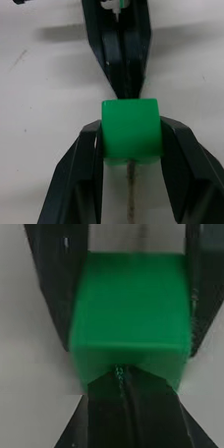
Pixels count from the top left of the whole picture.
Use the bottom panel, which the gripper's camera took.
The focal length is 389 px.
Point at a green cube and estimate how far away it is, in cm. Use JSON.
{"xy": [129, 313], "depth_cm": 9.2}
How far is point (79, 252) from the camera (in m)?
0.10
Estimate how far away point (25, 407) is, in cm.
11.2
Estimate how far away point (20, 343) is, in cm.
12.3
